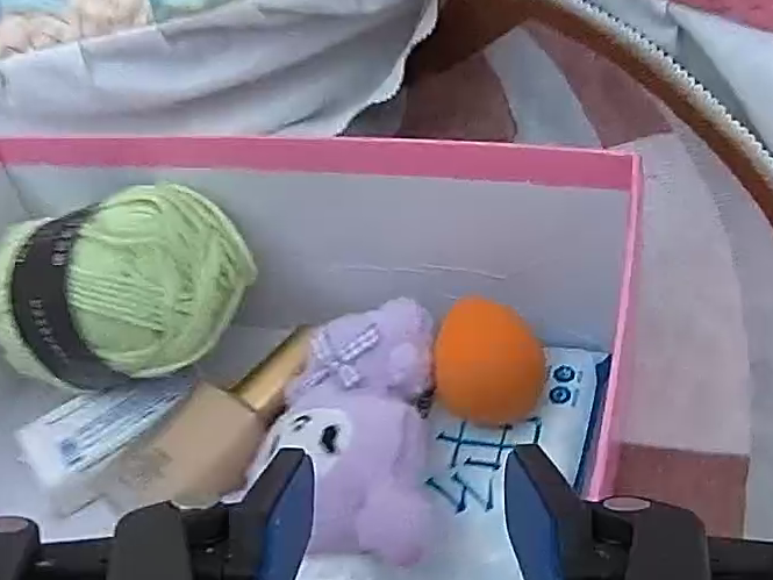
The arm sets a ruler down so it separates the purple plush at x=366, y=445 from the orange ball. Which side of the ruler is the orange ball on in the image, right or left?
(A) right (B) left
A

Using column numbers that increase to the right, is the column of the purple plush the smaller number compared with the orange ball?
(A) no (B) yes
B

